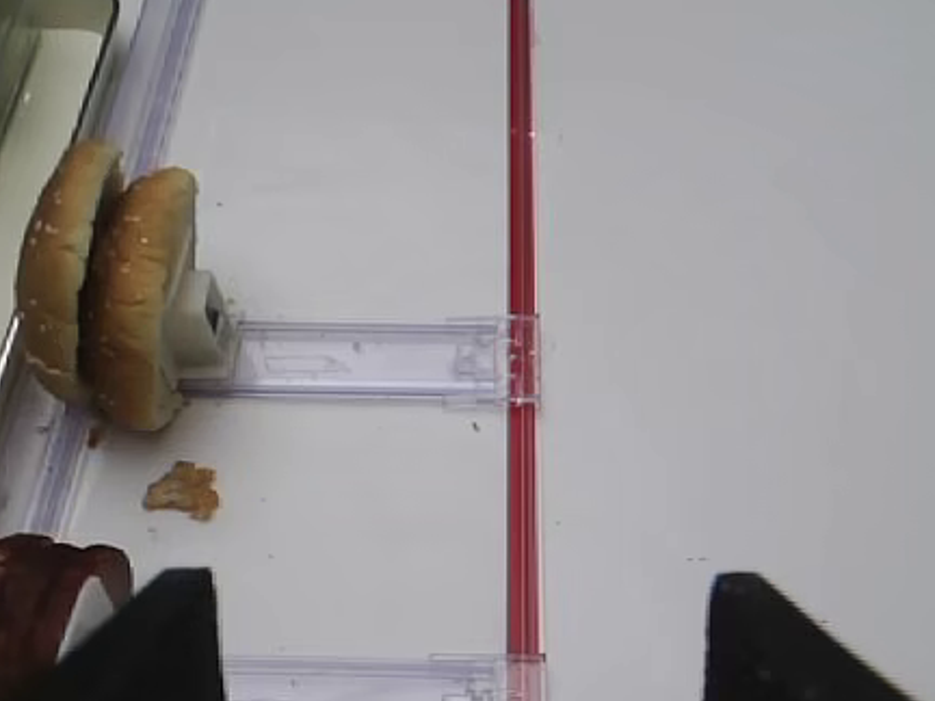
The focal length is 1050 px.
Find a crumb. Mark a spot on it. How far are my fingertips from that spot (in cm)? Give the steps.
Where the fingertips would meet: at (463, 653), depth ≈ 11.9 cm
Crumb: at (187, 490), depth ≈ 37.1 cm
Ahead = object depth − fingertip depth = 37.1 − 11.9 = 25.2 cm
Right of the fingertips ≈ -9.7 cm
Down from the fingertips ≈ 1.2 cm
Distance = √(ahead² + right² + down²) = √(25.2² + (-9.7)² + 1.2²) = 27.0 cm
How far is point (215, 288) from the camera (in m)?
0.380
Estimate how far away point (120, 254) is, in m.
0.332
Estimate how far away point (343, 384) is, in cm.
39.6
